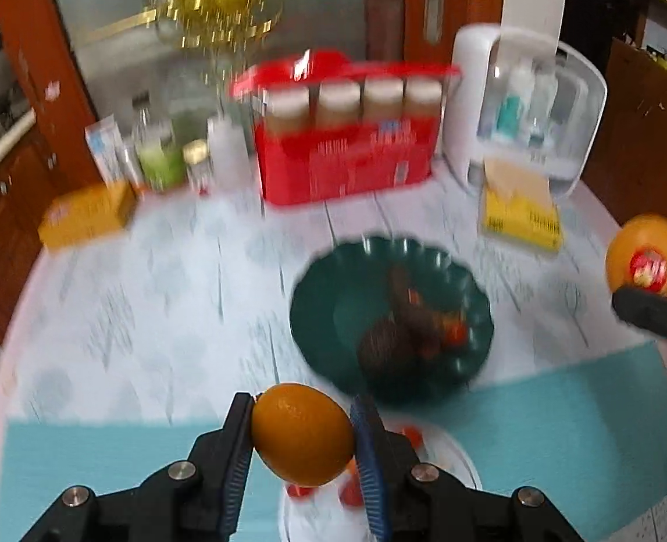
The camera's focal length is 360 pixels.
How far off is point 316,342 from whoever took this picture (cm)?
Estimated at 39 centimetres.
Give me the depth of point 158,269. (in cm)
It's 49 centimetres away.
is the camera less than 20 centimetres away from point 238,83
No.
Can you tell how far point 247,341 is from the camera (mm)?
Estimated at 409 millimetres.
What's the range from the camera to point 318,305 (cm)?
Its depth is about 43 centimetres.
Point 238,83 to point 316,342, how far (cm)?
I'd say 34 centimetres.
